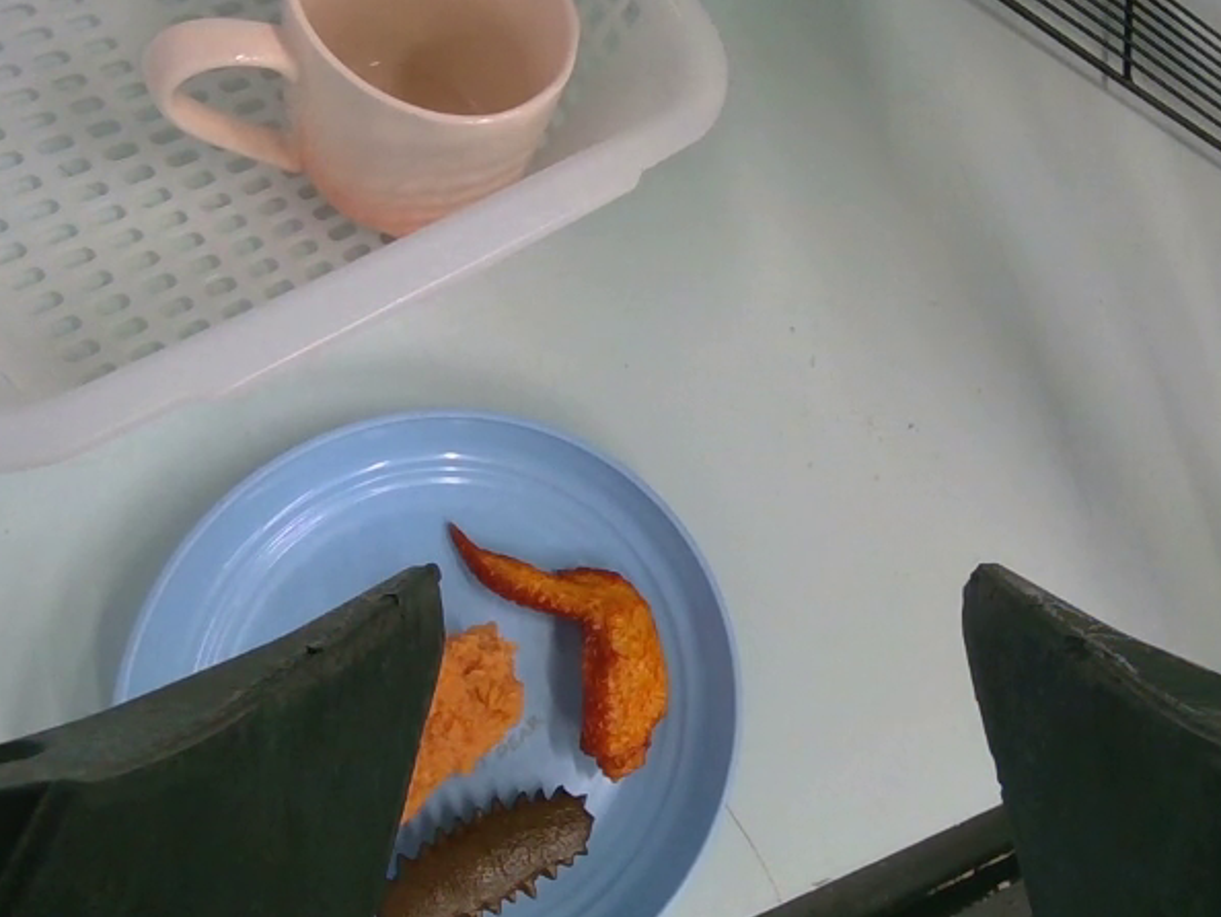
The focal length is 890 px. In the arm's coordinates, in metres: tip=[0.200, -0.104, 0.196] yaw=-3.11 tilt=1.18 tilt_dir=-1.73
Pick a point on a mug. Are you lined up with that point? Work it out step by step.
Mug: at (424, 62)
Going straight down, the gripper lands at: (502, 649)
Offset right in the image ≈ -0.042 m
Offset up in the image ≈ 0.227 m
Image right, in the arm's axes = (cos(yaw), sin(yaw)) = (cos(-3.11), sin(-3.11)) = (-1.000, -0.032)
Image up, in the arm's axes = (-sin(yaw), cos(yaw)) = (0.032, -1.000)
Move = offset right · image right + offset up · image up = -0.042 · (-1.000, -0.032) + 0.227 · (0.032, -1.000) = (0.049, -0.226) m
Target = tip + move = (0.200, -0.104) + (0.049, -0.226) = (0.249, -0.330) m
Distance to move = √(0.049² + (-0.226)²) = 0.231 m
Lined up (within 0.02 m)? 0.231 ≥ 0.02, so no
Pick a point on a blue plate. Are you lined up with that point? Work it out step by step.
Blue plate: at (338, 515)
Going straight down, the gripper lands at: (502, 649)
Offset right in the image ≈ -0.054 m
Offset up in the image ≈ 0.045 m
Image right, in the arm's axes = (cos(yaw), sin(yaw)) = (cos(-3.11), sin(-3.11)) = (-1.000, -0.032)
Image up, in the arm's axes = (-sin(yaw), cos(yaw)) = (0.032, -1.000)
Move = offset right · image right + offset up · image up = -0.054 · (-1.000, -0.032) + 0.045 · (0.032, -1.000) = (0.055, -0.043) m
Target = tip + move = (0.200, -0.104) + (0.055, -0.043) = (0.255, -0.147) m
Distance to move = √(0.055² + (-0.043)²) = 0.070 m
Lined up (within 0.02 m)? 0.070 ≥ 0.02, so no
